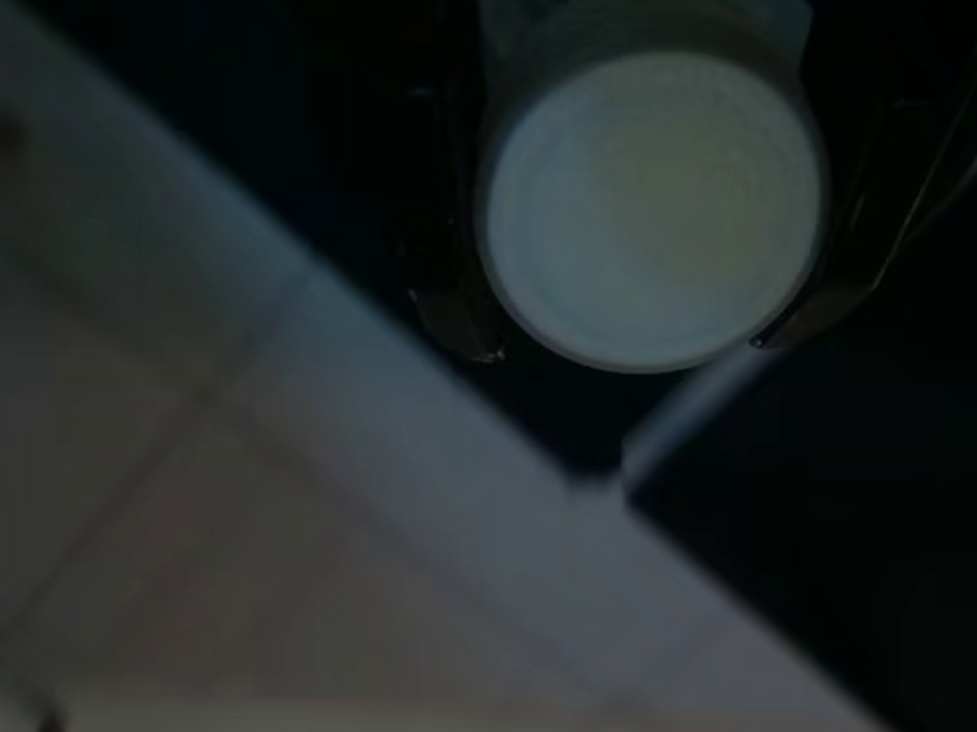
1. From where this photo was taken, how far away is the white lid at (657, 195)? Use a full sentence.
The range from the camera to the white lid at (657, 195) is 7.3 cm.
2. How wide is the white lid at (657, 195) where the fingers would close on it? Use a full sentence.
The span of the white lid at (657, 195) from edge to edge is 3.2 cm.
